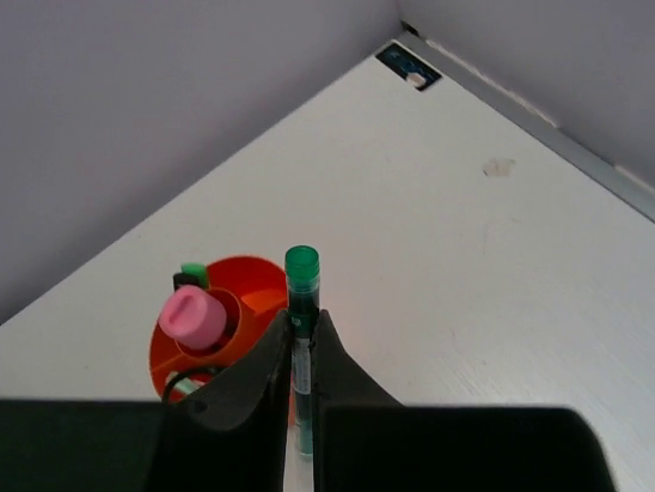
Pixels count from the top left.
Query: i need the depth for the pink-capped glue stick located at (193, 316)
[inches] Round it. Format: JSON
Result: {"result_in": 14}
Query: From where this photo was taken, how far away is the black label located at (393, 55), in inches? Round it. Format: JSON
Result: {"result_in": 25}
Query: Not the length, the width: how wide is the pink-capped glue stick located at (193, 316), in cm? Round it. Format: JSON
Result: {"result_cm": 5}
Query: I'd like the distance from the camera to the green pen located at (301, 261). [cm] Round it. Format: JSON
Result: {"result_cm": 12}
